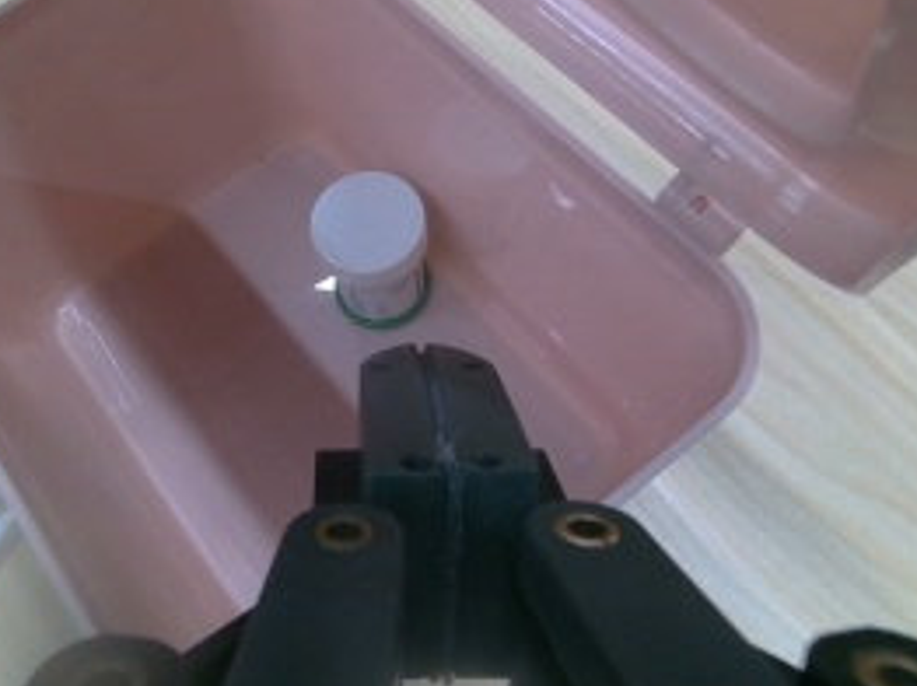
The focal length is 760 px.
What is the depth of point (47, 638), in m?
0.28
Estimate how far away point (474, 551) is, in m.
0.08
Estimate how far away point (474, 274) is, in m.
0.29
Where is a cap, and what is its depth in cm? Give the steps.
Pixel: (369, 229)
Edges: (313, 229), (425, 229)
Apparent span = 425 - 313 = 112 px
True span ~ 3.9 cm
Depth = focal length * true span / apparent span = 760 * 3.9 / 112 = 26.5 cm
